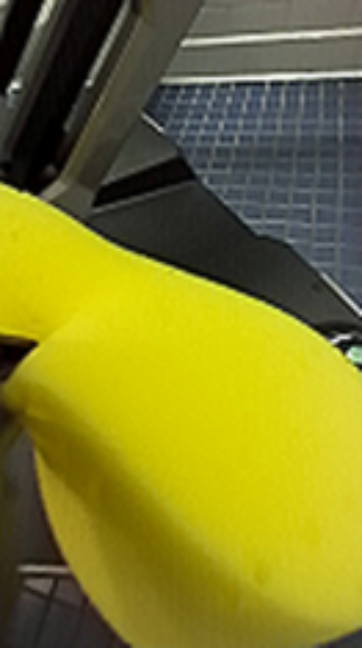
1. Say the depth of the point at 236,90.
102.1 centimeters
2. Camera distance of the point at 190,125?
96.6 centimeters
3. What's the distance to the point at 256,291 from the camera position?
35.1 centimeters
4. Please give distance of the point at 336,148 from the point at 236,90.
39.8 centimeters
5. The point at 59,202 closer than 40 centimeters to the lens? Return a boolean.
True
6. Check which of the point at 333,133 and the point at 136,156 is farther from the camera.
The point at 333,133
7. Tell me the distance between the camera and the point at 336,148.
82.5 centimeters
